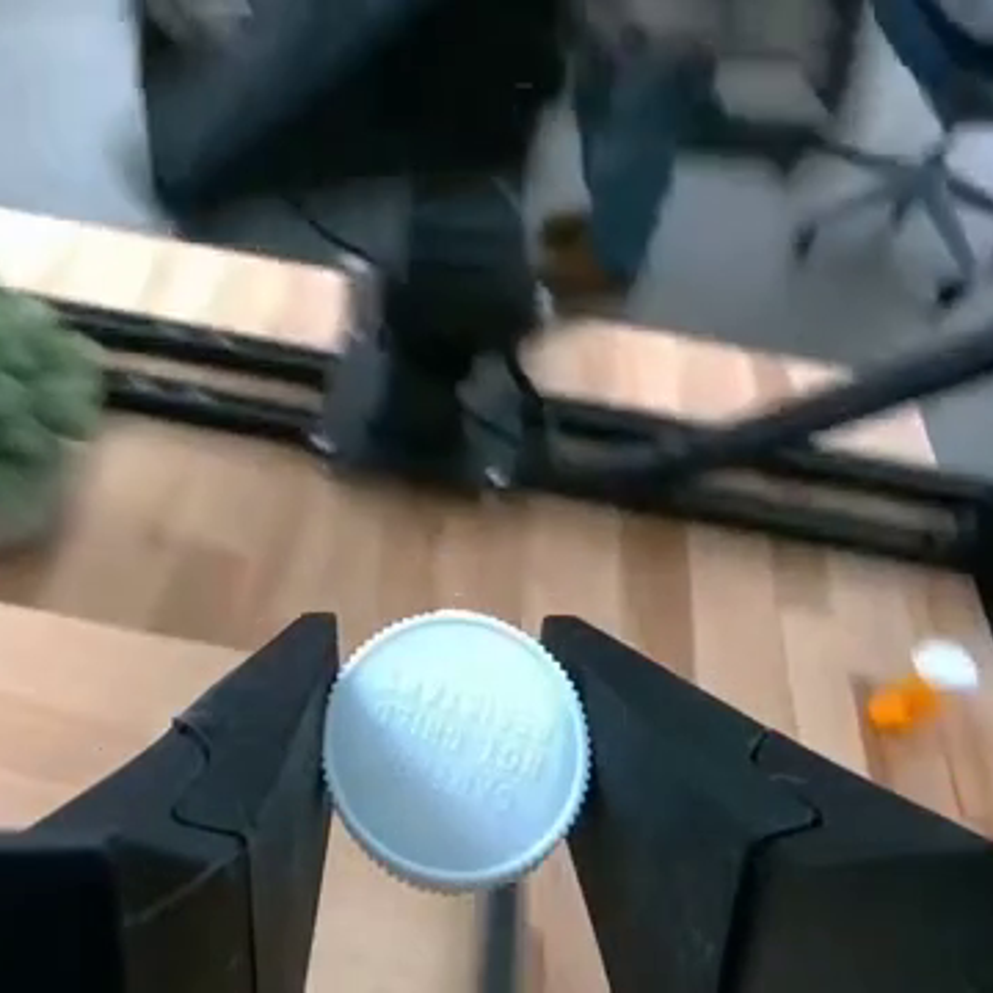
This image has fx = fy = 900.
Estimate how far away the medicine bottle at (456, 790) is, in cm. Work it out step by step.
Real size ≈ 2.8 cm
Opposite edges: (456, 610), (456, 892)
Size in pixels = 892 − 610 = 282 px
Distance = focal length × real size / size in pixels = 900 × 2.8 / 282 = 8.9 cm
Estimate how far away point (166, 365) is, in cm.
58.9
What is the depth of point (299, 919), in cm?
7.8
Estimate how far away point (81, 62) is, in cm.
252.1
